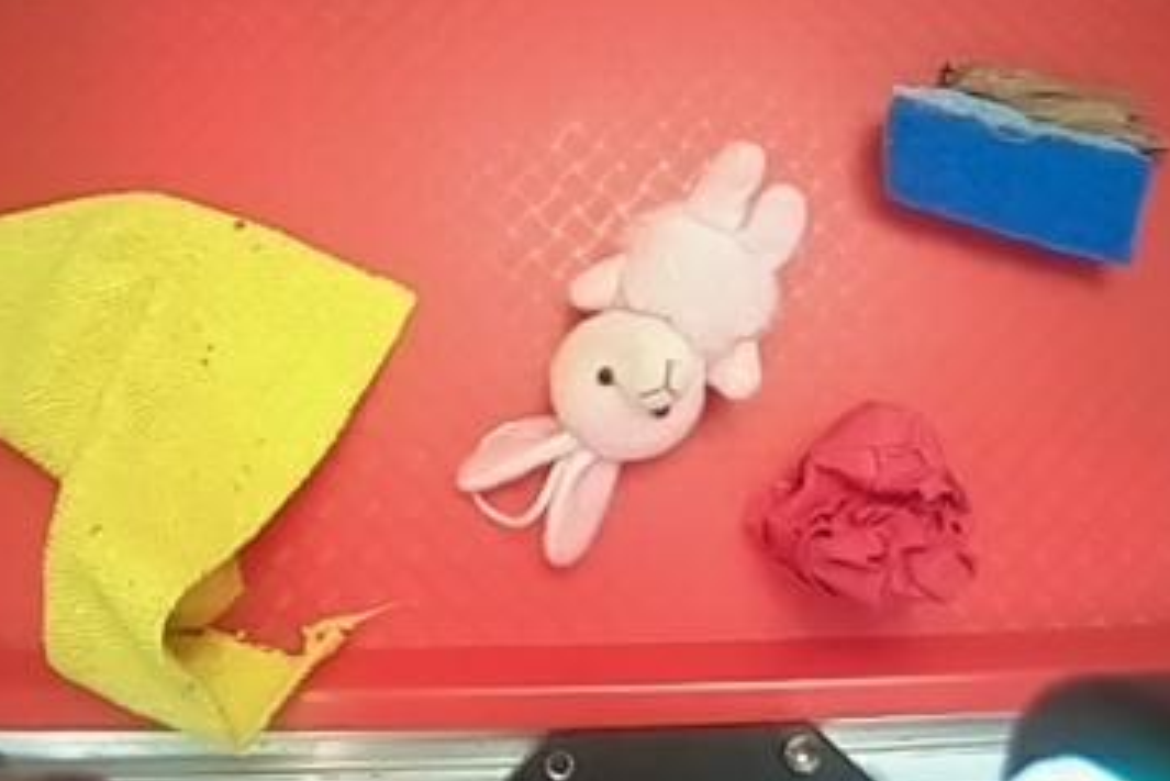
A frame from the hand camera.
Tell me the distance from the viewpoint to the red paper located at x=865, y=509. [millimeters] Approx. 255 mm
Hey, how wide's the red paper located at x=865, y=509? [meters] Approx. 0.047 m
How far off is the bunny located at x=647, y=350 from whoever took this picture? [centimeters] Approx. 25.1 cm
